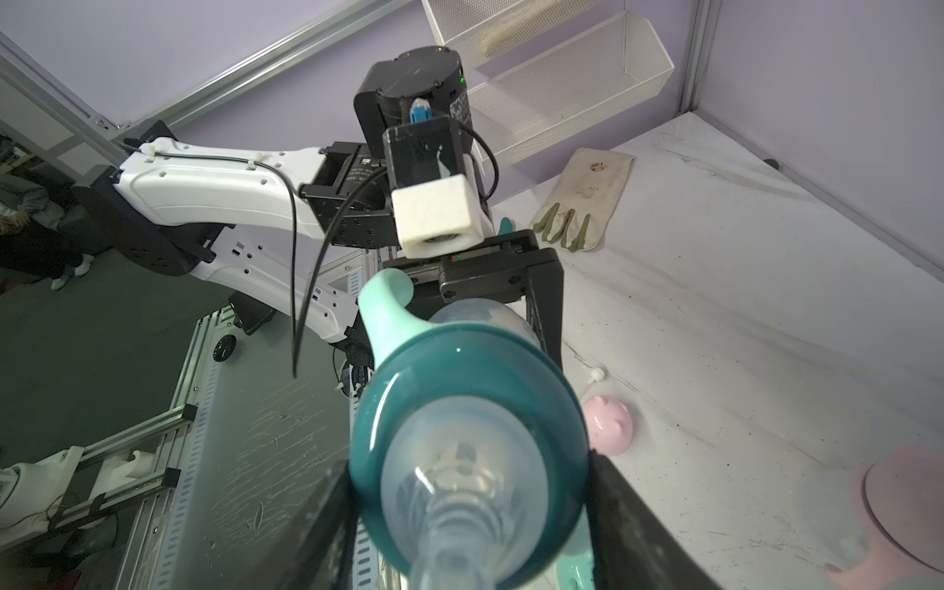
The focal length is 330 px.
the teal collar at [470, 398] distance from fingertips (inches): 1.3
